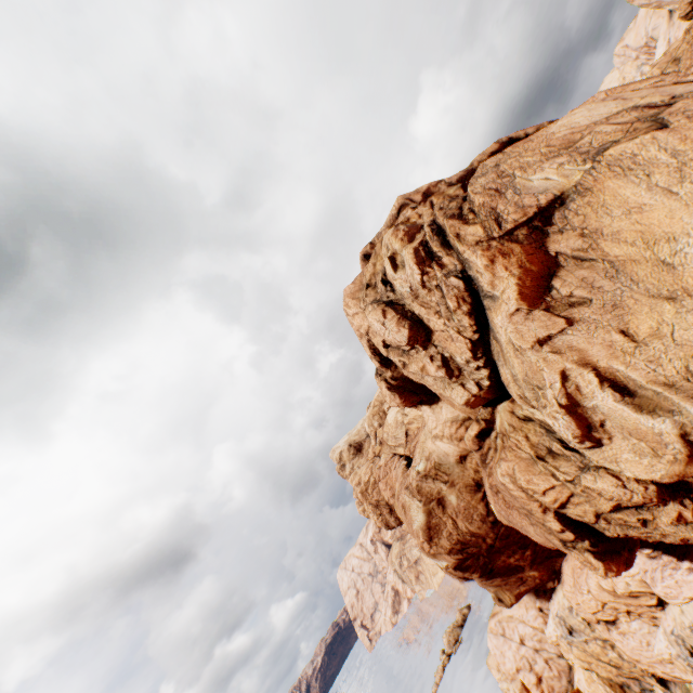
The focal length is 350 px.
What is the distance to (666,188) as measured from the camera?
44.7 ft

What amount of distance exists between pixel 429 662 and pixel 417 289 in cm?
9525

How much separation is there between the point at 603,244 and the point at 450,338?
791 centimetres

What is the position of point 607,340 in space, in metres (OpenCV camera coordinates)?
(10.46, -0.24, 13.86)

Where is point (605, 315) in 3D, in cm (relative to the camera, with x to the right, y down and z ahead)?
(1076, -128, 1438)

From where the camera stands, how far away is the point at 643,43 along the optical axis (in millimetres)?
77812

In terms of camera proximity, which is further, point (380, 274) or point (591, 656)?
point (591, 656)

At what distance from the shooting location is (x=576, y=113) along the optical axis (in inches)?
801

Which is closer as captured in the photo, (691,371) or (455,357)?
(691,371)

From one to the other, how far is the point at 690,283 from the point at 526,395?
7.10 meters

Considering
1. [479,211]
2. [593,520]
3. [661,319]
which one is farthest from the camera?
[479,211]

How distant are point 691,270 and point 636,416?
5.62 m

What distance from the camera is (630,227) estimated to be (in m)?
14.5

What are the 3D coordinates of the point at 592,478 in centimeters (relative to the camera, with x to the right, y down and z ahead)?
(1054, 563, 1482)

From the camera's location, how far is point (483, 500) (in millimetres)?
26312

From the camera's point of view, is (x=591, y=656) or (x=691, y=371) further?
(x=591, y=656)

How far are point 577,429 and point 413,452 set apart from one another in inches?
810

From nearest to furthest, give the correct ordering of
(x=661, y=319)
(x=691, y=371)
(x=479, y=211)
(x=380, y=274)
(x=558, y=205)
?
(x=691, y=371) < (x=661, y=319) < (x=558, y=205) < (x=479, y=211) < (x=380, y=274)

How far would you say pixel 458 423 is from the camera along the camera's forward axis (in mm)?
25469

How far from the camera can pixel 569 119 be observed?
20172 mm

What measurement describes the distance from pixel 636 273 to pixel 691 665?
23.0 metres

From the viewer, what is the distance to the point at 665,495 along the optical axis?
1405cm

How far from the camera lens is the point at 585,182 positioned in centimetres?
1664
